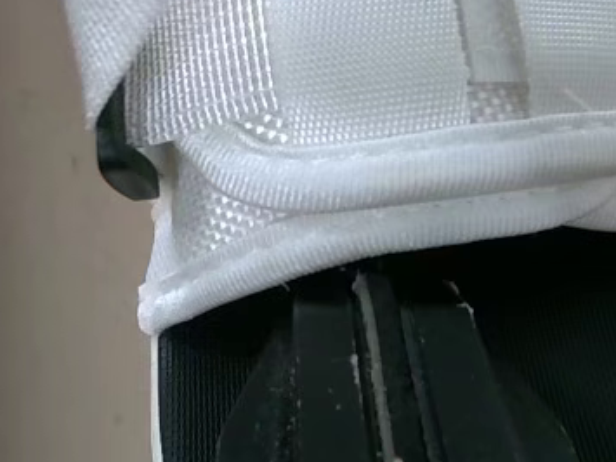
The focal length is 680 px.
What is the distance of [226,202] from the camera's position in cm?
8.3

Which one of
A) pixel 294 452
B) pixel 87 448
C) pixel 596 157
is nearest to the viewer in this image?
pixel 294 452

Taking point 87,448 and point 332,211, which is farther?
point 87,448

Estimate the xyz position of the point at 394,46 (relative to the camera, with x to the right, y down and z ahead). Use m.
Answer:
(0.010, -0.022, 0.079)

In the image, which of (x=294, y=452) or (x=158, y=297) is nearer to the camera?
(x=294, y=452)

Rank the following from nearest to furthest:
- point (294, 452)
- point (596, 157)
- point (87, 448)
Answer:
point (294, 452) → point (596, 157) → point (87, 448)

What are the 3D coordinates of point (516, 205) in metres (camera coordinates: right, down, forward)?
(0.025, -0.003, 0.081)

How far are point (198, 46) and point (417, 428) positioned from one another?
0.168 feet

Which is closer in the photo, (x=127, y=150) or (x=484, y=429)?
(x=484, y=429)

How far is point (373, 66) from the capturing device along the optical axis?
0.259ft

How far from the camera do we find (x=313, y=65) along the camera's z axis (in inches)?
3.12

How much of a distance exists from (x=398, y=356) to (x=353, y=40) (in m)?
0.037

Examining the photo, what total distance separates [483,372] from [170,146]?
0.049 meters

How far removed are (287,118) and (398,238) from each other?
1.9 cm

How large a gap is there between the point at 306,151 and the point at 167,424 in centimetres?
4.1

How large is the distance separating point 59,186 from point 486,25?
11.1 centimetres

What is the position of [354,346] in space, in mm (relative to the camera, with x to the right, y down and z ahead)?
(5, 12, 70)

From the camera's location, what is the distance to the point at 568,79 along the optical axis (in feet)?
0.266

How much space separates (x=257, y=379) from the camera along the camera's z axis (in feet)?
0.244

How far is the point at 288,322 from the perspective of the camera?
0.260 ft

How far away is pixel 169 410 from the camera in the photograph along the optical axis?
0.295 feet

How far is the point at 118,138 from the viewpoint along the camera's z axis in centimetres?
8.6

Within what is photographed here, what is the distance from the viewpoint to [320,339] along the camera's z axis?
71 mm
